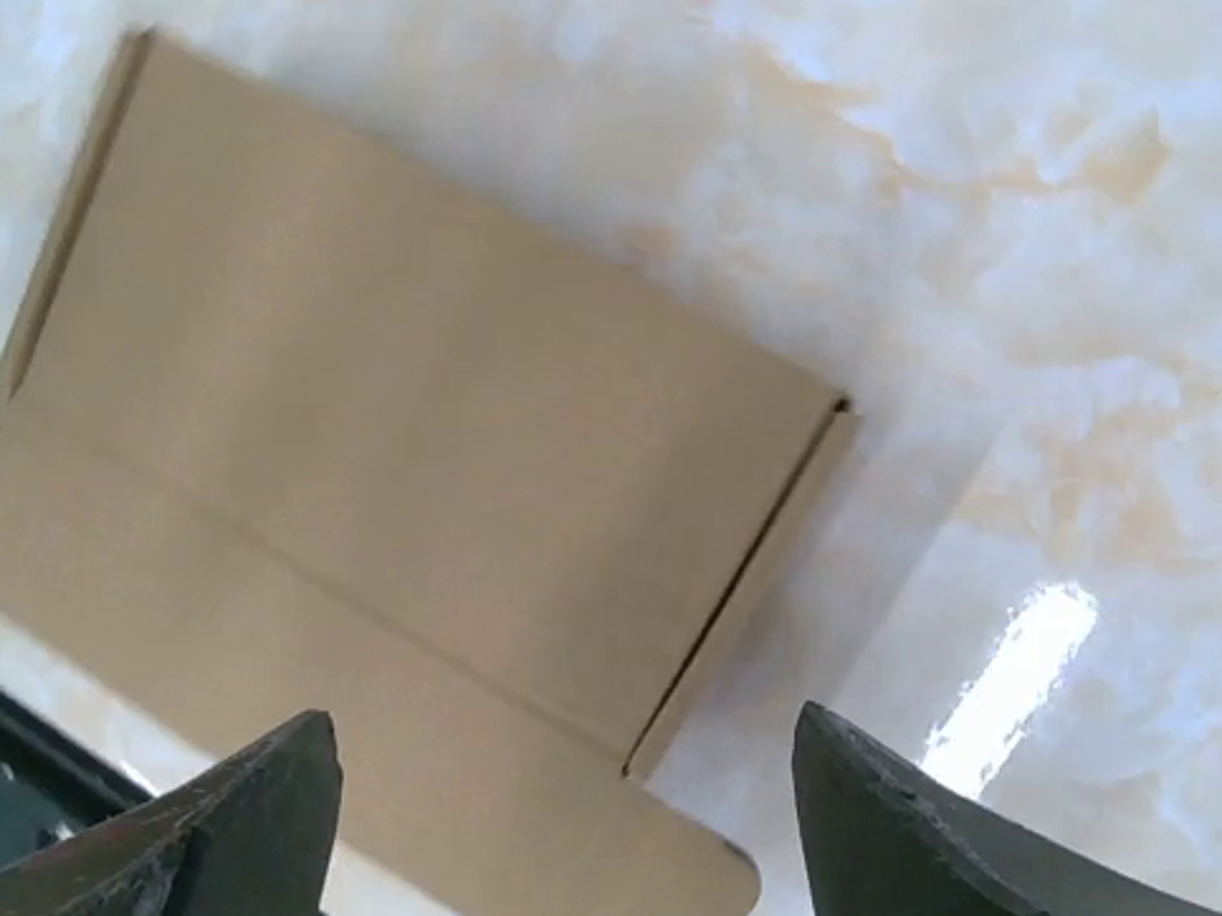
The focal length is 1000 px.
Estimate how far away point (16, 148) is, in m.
0.284
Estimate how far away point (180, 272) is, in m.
0.222
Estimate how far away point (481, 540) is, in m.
0.213
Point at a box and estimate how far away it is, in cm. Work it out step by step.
Pixel: (325, 436)
Opposite edges: (26, 299), (702, 682)
Size in pixels = sqrt((702 - 26)^2 + (682 - 299)^2) = 777 px
Real size ≈ 18.0 cm
Depth = focal length * real size / size in pixels = 1000 * 18.0 / 777 = 23.2 cm
